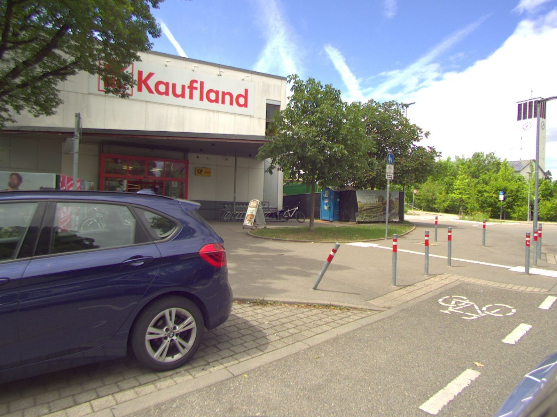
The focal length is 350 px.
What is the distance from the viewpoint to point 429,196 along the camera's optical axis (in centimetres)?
4898

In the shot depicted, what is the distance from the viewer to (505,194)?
41439 millimetres

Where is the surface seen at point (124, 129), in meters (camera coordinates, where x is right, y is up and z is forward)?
(-9.59, 4.77, 20.99)

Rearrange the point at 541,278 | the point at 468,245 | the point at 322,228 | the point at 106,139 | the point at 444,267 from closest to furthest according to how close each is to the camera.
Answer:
the point at 541,278 → the point at 444,267 → the point at 468,245 → the point at 322,228 → the point at 106,139

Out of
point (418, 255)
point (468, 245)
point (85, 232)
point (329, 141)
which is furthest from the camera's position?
point (329, 141)

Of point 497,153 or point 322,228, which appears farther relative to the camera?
point 497,153

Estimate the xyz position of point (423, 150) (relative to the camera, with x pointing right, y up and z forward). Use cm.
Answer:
(838, 325, 2058)

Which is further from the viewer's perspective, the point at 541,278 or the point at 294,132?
the point at 294,132

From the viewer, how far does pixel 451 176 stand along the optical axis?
52323mm

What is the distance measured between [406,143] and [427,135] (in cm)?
364

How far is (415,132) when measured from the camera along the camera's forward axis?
71.9 feet

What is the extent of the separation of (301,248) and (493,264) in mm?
4912

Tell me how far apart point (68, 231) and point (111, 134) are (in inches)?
629

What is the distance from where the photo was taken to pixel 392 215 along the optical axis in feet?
73.2

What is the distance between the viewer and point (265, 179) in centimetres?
2532

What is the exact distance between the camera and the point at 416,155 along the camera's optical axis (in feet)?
66.5

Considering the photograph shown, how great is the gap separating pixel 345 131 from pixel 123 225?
37.2 ft

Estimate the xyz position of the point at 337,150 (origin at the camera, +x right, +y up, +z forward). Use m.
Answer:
(2.28, 2.15, 13.51)

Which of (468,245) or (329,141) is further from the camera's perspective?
(329,141)

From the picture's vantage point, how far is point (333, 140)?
13.8 m

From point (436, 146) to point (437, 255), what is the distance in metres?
12.5

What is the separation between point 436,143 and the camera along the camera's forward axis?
20.6 m

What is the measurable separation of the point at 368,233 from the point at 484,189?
36.0 metres
